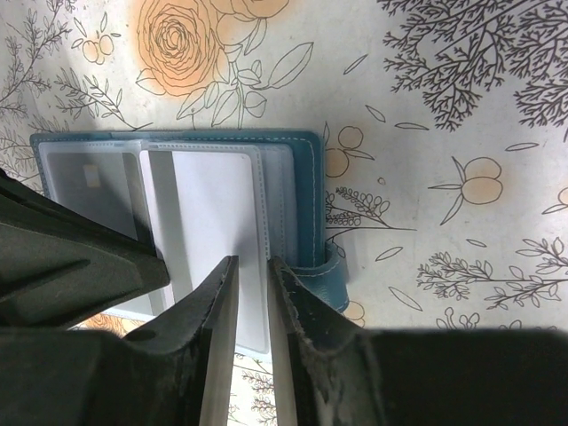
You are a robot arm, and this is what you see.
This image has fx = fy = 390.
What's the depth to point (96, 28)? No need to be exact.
Roughly 16 centimeters from the viewpoint.
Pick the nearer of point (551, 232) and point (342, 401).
Point (342, 401), by the look of it.
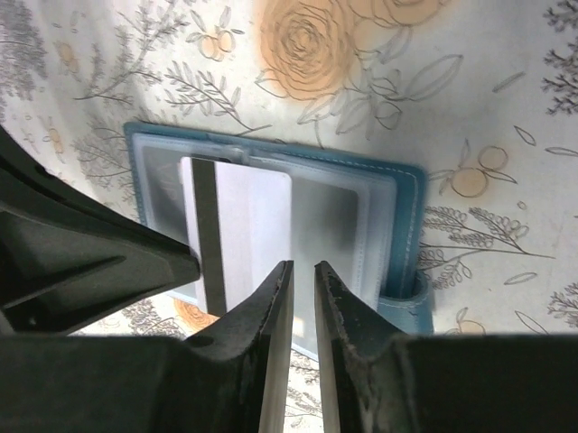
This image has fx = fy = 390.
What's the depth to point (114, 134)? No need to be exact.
Roughly 22 centimeters from the viewpoint.
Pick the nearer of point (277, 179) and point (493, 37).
Point (493, 37), by the look of it.
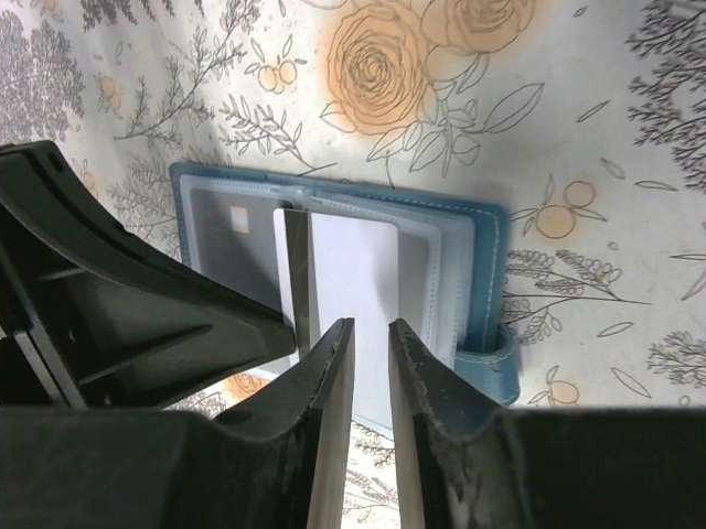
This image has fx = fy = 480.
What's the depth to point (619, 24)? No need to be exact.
Roughly 12 centimeters from the viewpoint.
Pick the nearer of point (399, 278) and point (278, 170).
Point (399, 278), by the look of it.
